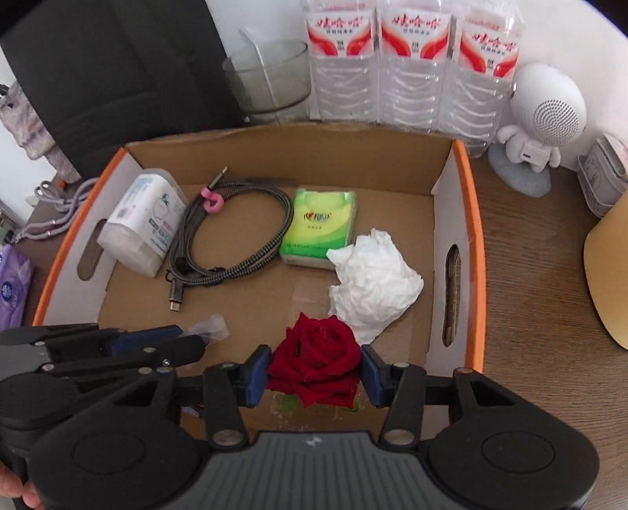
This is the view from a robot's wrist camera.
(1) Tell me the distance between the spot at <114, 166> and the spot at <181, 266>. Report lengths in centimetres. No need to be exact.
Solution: 15 cm
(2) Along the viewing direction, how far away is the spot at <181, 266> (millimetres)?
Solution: 236 mm
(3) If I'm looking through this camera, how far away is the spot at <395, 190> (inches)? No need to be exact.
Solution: 10 in
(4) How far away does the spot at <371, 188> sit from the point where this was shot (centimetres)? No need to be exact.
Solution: 25 cm
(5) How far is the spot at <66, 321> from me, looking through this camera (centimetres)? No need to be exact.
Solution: 20 cm
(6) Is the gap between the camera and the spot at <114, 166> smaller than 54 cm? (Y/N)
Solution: Y
